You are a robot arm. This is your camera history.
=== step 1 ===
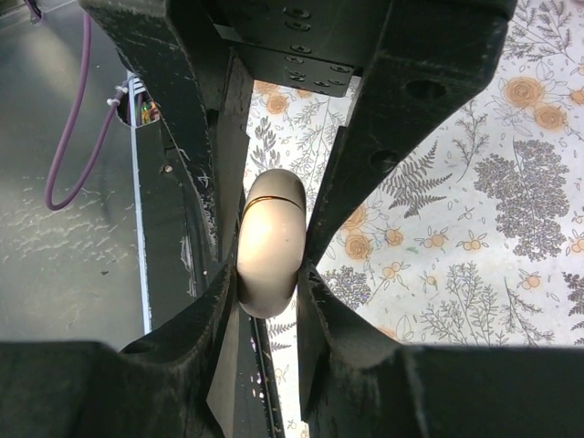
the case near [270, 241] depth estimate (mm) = 128
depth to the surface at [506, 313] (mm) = 387
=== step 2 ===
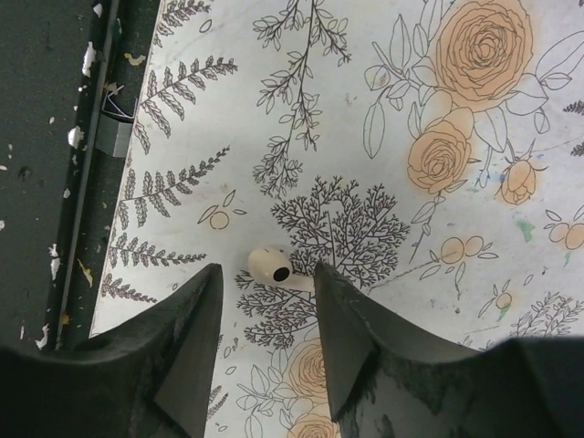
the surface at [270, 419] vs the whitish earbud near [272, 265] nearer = whitish earbud near [272, 265]
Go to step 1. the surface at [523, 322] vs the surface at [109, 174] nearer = surface at [523, 322]
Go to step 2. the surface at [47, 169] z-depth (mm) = 133
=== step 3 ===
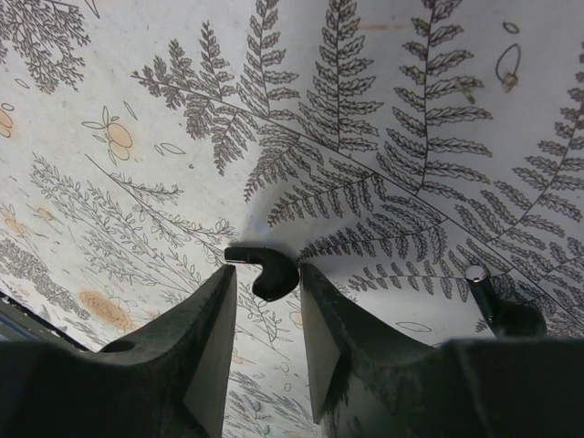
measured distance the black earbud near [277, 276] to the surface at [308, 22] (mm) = 86
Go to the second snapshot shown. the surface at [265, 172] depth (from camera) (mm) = 149
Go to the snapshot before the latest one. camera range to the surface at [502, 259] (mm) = 183
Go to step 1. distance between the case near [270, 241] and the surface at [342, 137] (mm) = 41
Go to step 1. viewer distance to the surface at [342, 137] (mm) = 108
